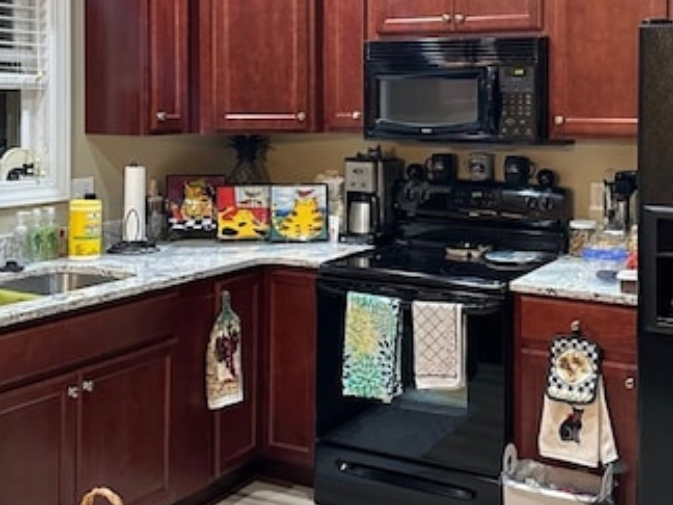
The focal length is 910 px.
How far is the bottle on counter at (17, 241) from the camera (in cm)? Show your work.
Edge pixels: (21, 210), (20, 266)
Physical span ≈ 20.9 cm
Span in pixels = √((21 − 20)² + (266 − 210)²) = 56 px
Depth = focal length × physical span / span in pixels = 910 × 20.9 / 56 = 339.6 cm
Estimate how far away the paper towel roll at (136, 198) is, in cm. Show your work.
Edge pixels: (135, 163), (133, 243)
Physical span ≈ 32.5 cm
Span in pixels = √((135 − 133)² + (243 − 163)²) = 80 px
Depth = focal length × physical span / span in pixels = 910 × 32.5 / 80 = 369.7 cm
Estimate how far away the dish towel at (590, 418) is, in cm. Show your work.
Edge pixels: (602, 378), (602, 466)
Physical span ≈ 28.4 cm
Span in pixels = 466 − 378 = 88 px
Depth = focal length × physical span / span in pixels = 910 × 28.4 / 88 = 293.7 cm
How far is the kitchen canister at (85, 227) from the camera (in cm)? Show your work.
Edge pixels: (85, 197), (85, 257)
Physical span ≈ 22.9 cm
Span in pixels = 257 − 197 = 60 px
Depth = focal length × physical span / span in pixels = 910 × 22.9 / 60 = 347.3 cm
